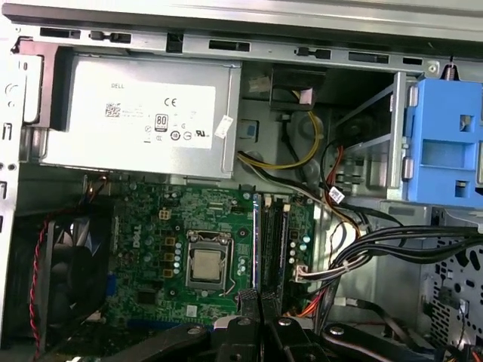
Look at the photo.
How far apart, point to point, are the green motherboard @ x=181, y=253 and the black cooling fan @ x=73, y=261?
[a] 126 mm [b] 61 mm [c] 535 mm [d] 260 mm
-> [a]
